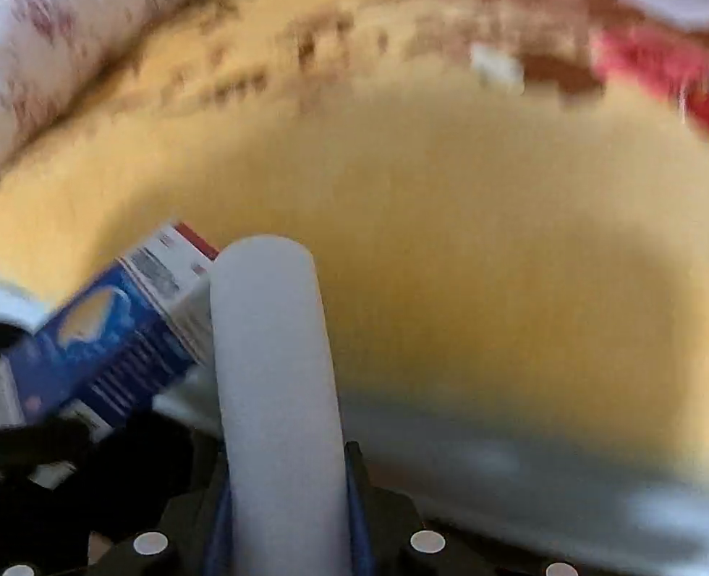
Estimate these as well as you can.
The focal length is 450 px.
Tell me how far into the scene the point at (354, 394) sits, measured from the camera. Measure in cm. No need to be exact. Looks like 19 cm.
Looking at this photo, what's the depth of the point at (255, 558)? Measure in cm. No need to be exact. It's 8 cm away.
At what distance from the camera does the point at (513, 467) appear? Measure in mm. That's 273 mm.
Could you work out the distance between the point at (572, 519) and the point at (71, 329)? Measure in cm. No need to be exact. ~40 cm
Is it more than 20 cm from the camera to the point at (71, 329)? no
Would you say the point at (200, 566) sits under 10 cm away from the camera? yes
